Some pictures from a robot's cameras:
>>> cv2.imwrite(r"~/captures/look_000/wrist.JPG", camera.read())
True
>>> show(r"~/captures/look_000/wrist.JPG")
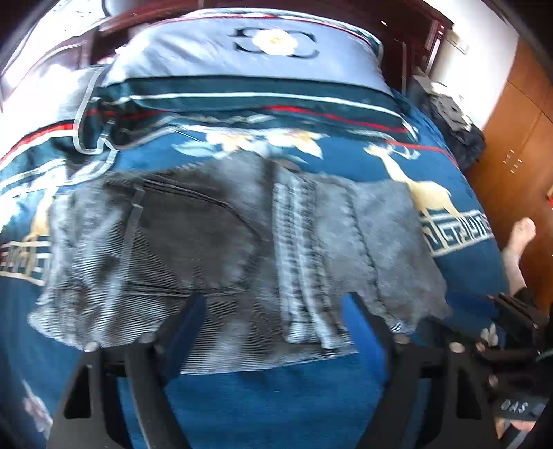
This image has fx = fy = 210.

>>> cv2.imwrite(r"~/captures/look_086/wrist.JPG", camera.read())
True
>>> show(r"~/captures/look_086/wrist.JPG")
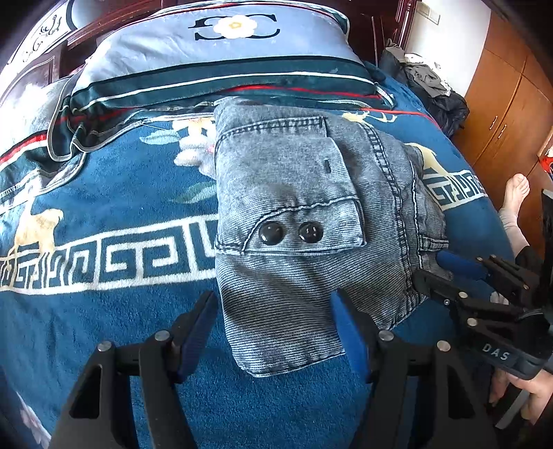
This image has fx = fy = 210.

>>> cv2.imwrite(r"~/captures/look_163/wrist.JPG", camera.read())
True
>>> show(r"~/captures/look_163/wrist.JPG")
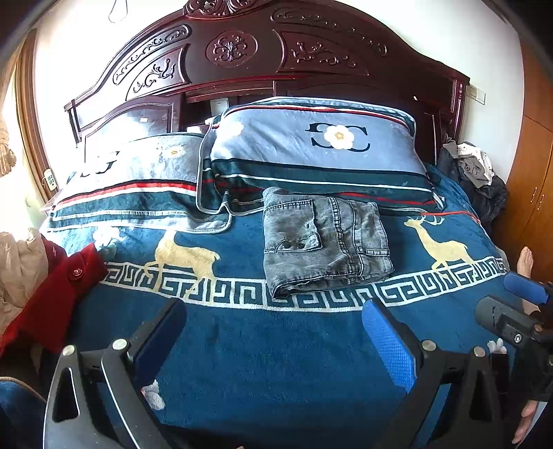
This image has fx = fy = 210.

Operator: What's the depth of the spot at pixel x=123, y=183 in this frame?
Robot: 455mm
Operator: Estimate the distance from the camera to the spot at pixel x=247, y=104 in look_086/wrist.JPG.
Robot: 171mm
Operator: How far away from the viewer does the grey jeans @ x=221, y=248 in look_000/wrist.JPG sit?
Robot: 181mm
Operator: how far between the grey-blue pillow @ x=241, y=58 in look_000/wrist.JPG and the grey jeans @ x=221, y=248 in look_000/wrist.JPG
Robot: 362mm
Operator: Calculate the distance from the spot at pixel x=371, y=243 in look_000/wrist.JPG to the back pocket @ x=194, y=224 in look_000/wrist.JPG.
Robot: 166mm
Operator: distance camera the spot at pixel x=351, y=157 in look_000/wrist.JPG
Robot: 296mm
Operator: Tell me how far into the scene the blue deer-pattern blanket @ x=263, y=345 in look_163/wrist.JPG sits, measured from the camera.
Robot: 261mm
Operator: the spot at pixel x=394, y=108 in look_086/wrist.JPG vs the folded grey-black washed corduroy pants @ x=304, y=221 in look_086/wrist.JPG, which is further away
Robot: the spot at pixel x=394, y=108 in look_086/wrist.JPG
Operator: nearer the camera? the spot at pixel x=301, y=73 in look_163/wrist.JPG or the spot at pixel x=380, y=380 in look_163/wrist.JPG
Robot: the spot at pixel x=380, y=380 in look_163/wrist.JPG
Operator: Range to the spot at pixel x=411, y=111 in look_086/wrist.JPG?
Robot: 338mm
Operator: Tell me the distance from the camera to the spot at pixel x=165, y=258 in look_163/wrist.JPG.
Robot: 385mm
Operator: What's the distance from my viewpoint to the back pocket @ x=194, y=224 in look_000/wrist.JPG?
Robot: 179mm
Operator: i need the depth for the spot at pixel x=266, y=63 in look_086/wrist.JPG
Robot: 287mm
